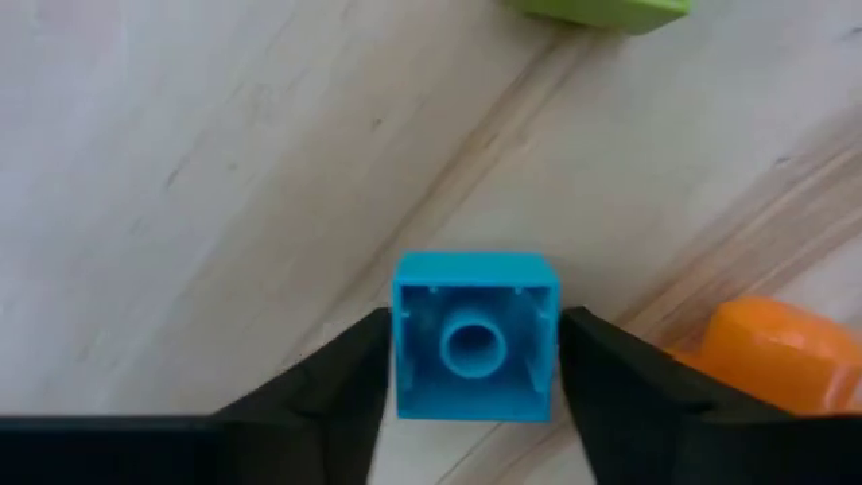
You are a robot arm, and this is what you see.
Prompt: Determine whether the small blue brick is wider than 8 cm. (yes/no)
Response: no

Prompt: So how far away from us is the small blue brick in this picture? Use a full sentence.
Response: Along the camera's viewing axis, the small blue brick is 9.4 cm out.

